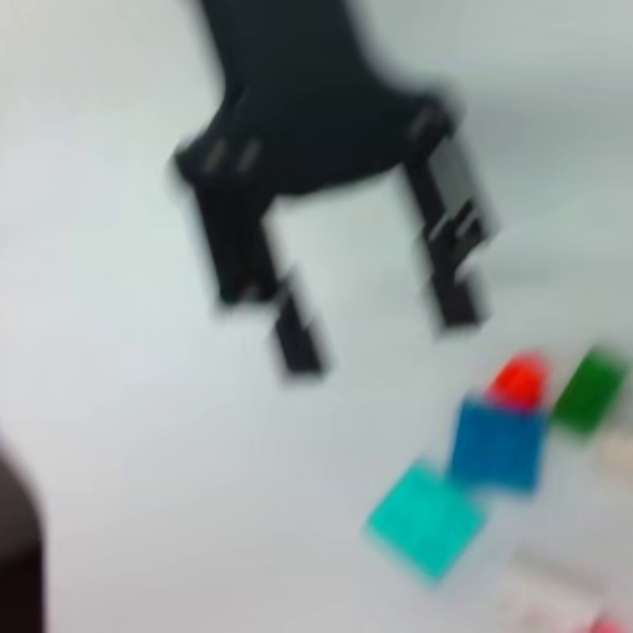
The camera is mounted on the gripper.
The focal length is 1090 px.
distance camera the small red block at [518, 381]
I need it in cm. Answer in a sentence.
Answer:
In camera coordinates, the small red block at [518, 381] has a depth of 40 centimeters.
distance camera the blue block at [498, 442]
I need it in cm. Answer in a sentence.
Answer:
In camera coordinates, the blue block at [498, 442] has a depth of 38 centimeters.
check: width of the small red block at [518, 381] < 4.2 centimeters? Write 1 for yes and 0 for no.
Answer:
1
